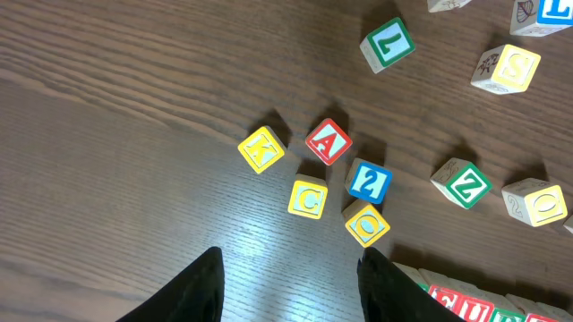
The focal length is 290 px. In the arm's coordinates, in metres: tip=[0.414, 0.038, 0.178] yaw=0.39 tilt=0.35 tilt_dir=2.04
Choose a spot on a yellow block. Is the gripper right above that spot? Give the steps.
Yellow block: pixel (546, 206)
Spot straight below the gripper: (292, 178)
Error right in the image ≈ 0.214 m
Error up in the image ≈ -0.018 m
Image right, in the arm's axes = (cos(yaw), sin(yaw)) = (cos(0.39), sin(0.39)) = (0.925, 0.380)
Image up, in the arm's axes = (-sin(yaw), cos(yaw)) = (-0.380, 0.925)
Move = error right × image right + error up × image up = 0.214 × (0.925, 0.380) + (-0.018) × (-0.380, 0.925) = (0.205, 0.065) m
Goal = tip + move = (0.414, 0.038) + (0.205, 0.065) = (0.619, 0.103) m
Length of the move = √(0.205² + 0.065²) = 0.215 m
Lined up (within 0.02 m)? 0.215 ≥ 0.02, so no
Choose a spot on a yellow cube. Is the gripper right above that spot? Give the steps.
Yellow cube: pixel (261, 148)
Spot straight below the gripper: (292, 178)
Error right in the image ≈ -0.027 m
Error up in the image ≈ 0.027 m
Image right, in the arm's axes = (cos(yaw), sin(yaw)) = (cos(0.39), sin(0.39)) = (0.925, 0.380)
Image up, in the arm's axes = (-sin(yaw), cos(yaw)) = (-0.380, 0.925)
Move = error right × image right + error up × image up = -0.027 × (0.925, 0.380) + 0.027 × (-0.380, 0.925) = (-0.035, 0.015) m
Goal = tip + move = (0.414, 0.038) + (-0.035, 0.015) = (0.379, 0.053) m
Length of the move = √((-0.035)² + 0.015²) = 0.038 m
Lined up (within 0.02 m)? 0.038 ≥ 0.02, so no
